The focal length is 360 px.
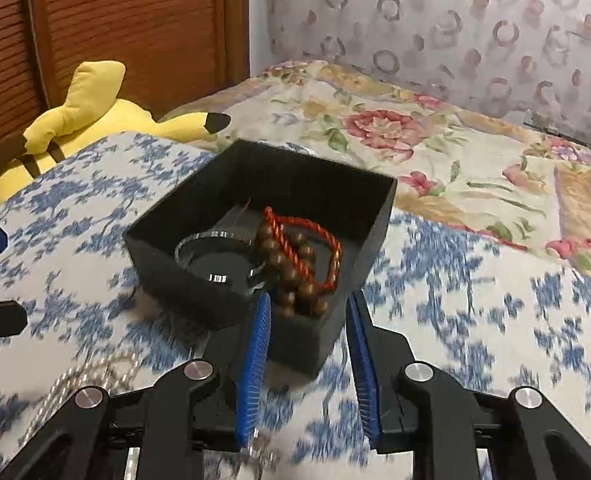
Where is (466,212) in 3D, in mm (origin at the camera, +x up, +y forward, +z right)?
(57, 744, 378)

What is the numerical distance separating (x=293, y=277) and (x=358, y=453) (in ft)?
0.35

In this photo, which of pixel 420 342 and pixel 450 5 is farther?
pixel 450 5

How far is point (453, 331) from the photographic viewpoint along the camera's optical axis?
21.1 cm

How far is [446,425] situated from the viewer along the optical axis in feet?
0.20

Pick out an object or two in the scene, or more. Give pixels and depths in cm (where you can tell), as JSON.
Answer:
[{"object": "yellow plush toy", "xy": [86, 133], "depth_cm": 58.6}, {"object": "black open box", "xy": [169, 251]}, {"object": "floral cover", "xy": [428, 150], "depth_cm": 95.2}, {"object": "silver bangle", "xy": [216, 254]}]

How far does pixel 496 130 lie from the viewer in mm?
1071

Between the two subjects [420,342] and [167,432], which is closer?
[167,432]

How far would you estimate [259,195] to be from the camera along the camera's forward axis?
0.29m

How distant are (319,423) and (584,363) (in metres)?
0.18

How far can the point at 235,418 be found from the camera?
2.69 inches

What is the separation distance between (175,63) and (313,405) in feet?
3.82

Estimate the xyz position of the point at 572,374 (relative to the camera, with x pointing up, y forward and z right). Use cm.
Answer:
(-9.2, 17.5, 17.9)

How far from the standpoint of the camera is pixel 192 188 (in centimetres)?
24.2

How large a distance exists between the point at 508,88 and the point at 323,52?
110.7 cm

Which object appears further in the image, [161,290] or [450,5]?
[450,5]

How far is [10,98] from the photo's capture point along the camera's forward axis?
0.62 m

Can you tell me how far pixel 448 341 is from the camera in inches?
8.09
